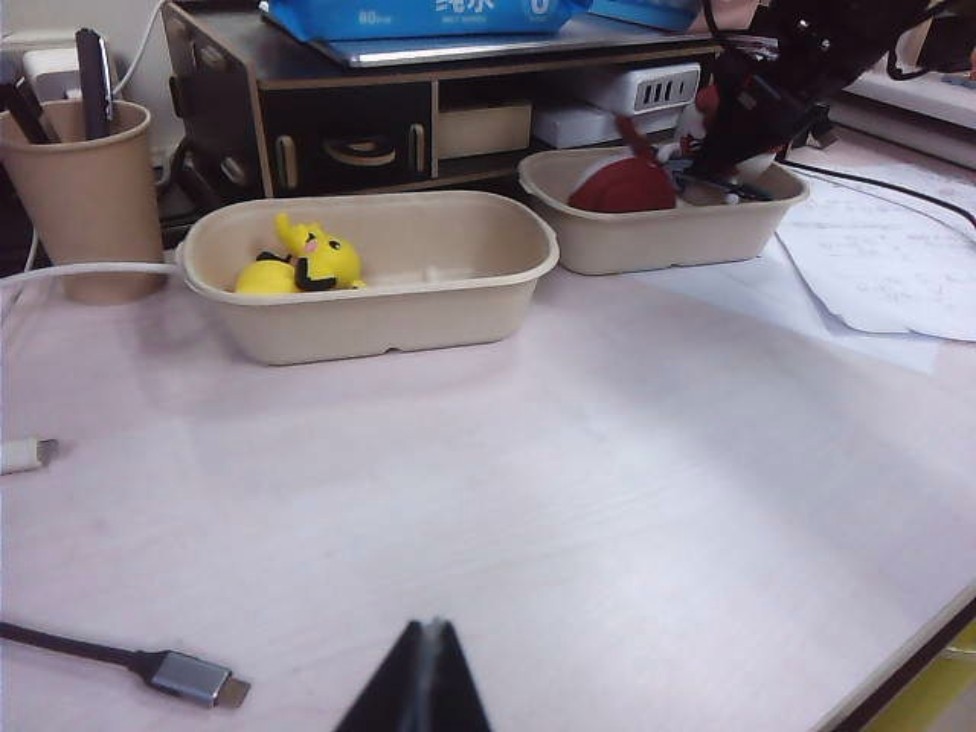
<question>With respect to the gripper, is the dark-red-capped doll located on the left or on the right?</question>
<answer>right</answer>
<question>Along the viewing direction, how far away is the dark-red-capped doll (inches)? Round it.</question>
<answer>16 inches</answer>
